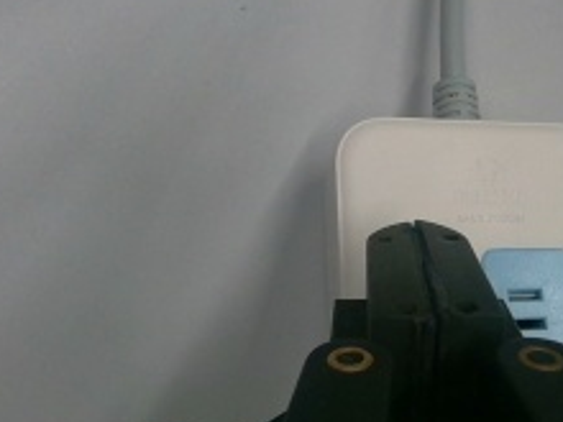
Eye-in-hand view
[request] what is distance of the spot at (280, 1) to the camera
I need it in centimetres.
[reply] Approximately 17.9 centimetres.
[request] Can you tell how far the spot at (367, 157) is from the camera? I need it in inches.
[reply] Approximately 5.1 inches.
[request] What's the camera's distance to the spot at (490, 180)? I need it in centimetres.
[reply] Approximately 12.7 centimetres.
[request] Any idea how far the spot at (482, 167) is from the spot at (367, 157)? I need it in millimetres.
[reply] Approximately 28 millimetres.
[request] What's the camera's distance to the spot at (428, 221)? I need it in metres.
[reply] Approximately 0.123 metres.
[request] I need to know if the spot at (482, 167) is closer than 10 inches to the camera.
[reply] Yep.
